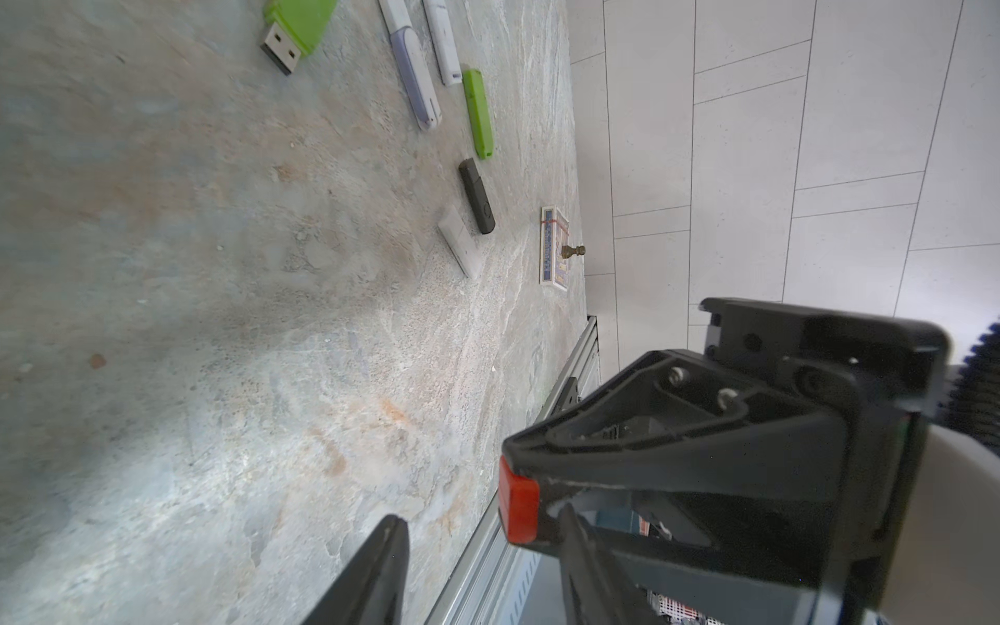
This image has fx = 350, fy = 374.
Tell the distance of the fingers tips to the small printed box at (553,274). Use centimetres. 32.5 cm
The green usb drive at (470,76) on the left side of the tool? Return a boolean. true
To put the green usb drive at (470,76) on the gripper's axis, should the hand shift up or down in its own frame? up
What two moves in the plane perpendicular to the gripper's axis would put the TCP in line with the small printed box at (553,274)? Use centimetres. right: 7.6 cm and down: 4.0 cm
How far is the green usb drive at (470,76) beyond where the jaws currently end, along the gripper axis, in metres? 0.239 m
